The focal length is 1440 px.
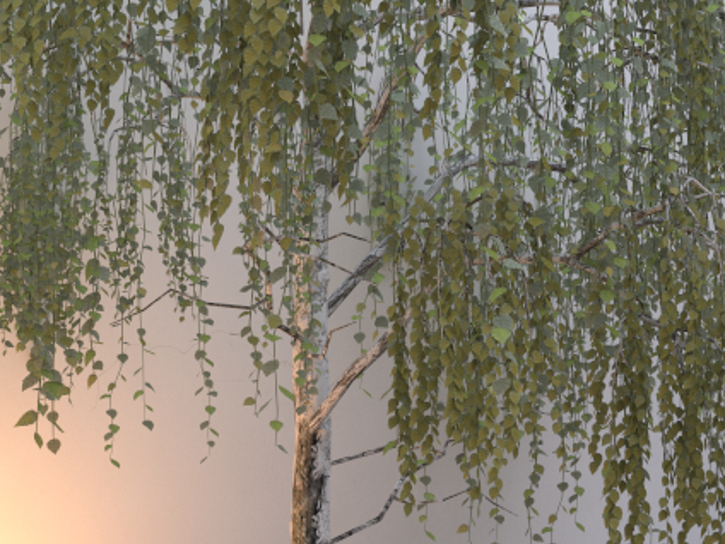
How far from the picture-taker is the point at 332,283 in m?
3.86

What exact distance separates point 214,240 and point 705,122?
43.2 inches

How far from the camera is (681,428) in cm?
265

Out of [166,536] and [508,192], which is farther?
[166,536]

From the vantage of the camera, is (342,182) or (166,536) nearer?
(342,182)

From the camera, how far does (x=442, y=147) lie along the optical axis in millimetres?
4059

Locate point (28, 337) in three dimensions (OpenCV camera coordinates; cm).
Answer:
(-66, 14, 307)

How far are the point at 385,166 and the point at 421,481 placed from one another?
122 centimetres

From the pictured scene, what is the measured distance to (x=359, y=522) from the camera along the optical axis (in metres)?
3.81

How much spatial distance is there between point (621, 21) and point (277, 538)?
161cm

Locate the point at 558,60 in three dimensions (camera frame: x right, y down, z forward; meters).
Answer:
(0.35, -0.39, 2.71)

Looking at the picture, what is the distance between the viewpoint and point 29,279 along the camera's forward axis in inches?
103

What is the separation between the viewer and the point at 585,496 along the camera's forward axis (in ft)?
13.6

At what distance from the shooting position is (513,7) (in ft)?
7.59

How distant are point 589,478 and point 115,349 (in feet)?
4.69

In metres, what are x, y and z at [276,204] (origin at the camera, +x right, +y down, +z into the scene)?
(-0.13, -0.09, 2.21)

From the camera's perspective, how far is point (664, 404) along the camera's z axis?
2.43 m

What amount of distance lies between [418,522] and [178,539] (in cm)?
66

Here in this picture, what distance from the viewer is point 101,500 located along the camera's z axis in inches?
138

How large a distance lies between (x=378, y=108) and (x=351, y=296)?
82 cm
